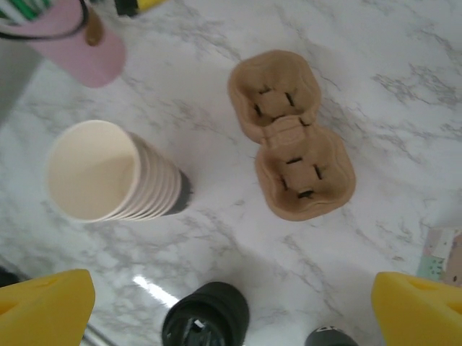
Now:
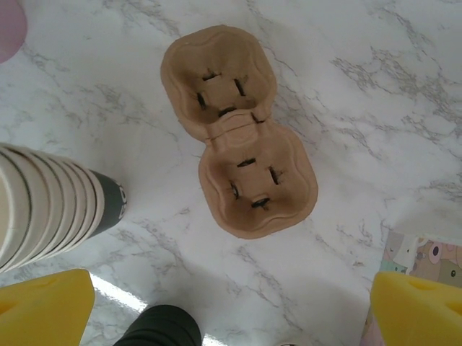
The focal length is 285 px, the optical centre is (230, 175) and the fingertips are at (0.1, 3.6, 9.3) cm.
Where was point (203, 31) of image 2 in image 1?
[261, 54]
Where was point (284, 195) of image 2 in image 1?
[326, 188]
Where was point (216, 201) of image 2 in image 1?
[268, 186]
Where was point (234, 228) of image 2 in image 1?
[282, 209]
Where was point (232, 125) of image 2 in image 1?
[283, 127]
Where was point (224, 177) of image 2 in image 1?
[276, 172]
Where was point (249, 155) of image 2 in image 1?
[296, 154]
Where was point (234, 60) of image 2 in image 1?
[285, 78]
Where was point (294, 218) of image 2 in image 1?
[334, 204]
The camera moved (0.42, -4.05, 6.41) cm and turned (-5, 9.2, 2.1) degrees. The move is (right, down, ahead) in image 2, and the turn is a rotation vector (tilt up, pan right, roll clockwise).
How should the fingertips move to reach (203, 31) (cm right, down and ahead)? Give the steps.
Match in image 1: (261, 54)
Lens distortion: small
With the camera's turn undone = (261, 54) rotated by (5, -9.2, -2.1) degrees = (210, 24)
Parallax in x = 210 - 203 = 7 px, too small to triangulate
Estimated depth ≈ 28.7 cm
Right of the camera = (x - centre x) * depth / focal length = (203 - 230) * 28.7 / 285 = -2.7 cm
Down from the camera = (y - centre y) * depth / focal length = (31 - 175) * 28.7 / 285 = -14.5 cm
Offset = (right, down, depth) - fingertips = (-2.7, -14.5, 28.7) - (0.1, 3.6, 9.3) = (-2.8, -18.1, 19.4) cm
Between the fingers? no
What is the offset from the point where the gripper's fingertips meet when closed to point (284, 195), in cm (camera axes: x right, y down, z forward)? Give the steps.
Match in image 1: (326, 188)
Lens distortion: small
With the camera's turn undone = (326, 188) rotated by (5, -9.2, -2.1) degrees = (277, 160)
Parallax in y = 160 - 195 = -35 px
Pixels from centre = 160 - 175 = -15 px
Depth = (focal length * move down - pixels from centre * move ahead) / parallax = (285 * (-4.05) - (-15) * 6.41) / (-35) = (-1154.25 - (-96.15)) / (-35) = -1058.1 / (-35) = 30.2 cm
Right of the camera = (x - centre x) * depth / focal length = (284 - 230) * 30.2 / 285 = 5.7 cm
Down from the camera = (y - centre y) * depth / focal length = (195 - 175) * 30.2 / 285 = 2.1 cm
Offset = (right, down, depth) - fingertips = (5.7, 2.1, 30.2) - (0.1, 3.6, 9.3) = (5.6, -1.5, 20.9) cm
Between the fingers? no
